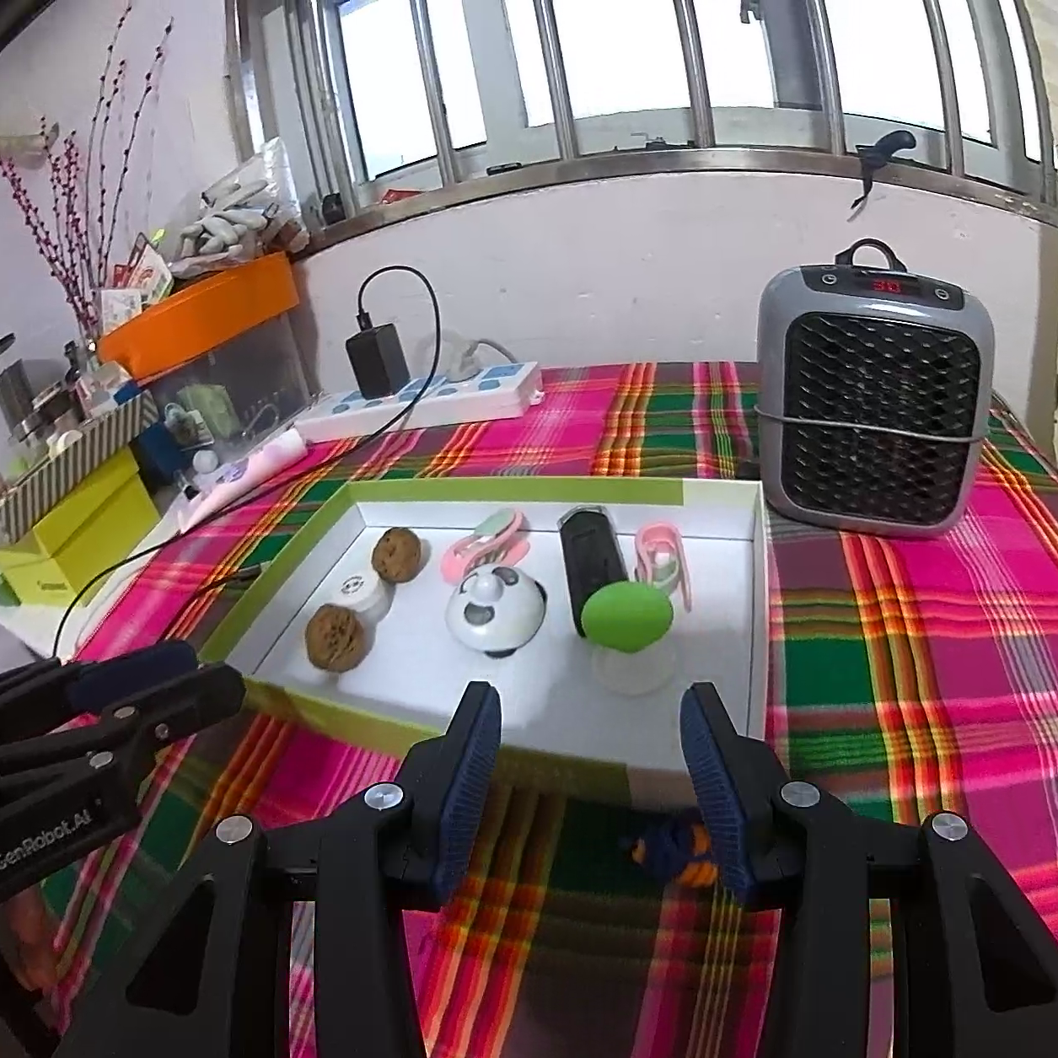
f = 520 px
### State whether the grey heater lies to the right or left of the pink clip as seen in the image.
Right

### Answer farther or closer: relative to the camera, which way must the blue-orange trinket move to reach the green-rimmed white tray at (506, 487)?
Farther

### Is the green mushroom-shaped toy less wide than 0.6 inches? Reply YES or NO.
NO

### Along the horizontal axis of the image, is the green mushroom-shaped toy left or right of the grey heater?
Left

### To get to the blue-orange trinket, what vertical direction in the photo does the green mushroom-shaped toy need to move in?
Down

